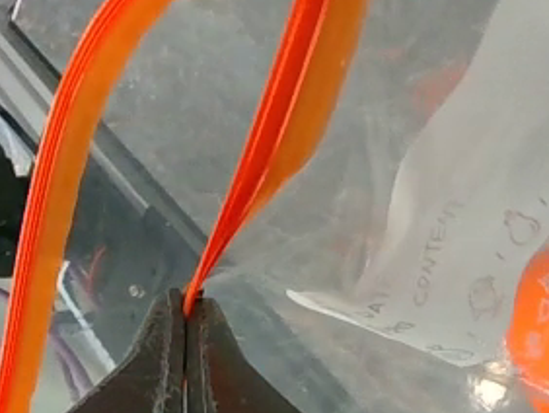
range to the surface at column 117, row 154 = 575 millimetres
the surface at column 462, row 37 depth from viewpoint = 379 millimetres
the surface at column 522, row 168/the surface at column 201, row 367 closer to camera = the surface at column 201, row 367
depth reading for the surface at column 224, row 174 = 493 millimetres
